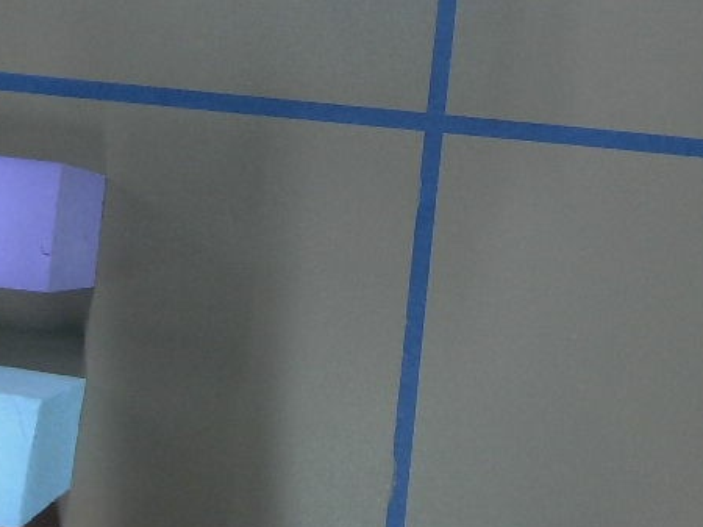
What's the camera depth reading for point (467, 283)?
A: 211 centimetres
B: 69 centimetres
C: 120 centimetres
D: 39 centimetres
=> D
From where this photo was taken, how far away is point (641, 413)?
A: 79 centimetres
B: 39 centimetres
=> B
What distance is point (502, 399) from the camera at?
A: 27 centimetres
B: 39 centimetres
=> B
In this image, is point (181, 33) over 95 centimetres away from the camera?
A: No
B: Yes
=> A
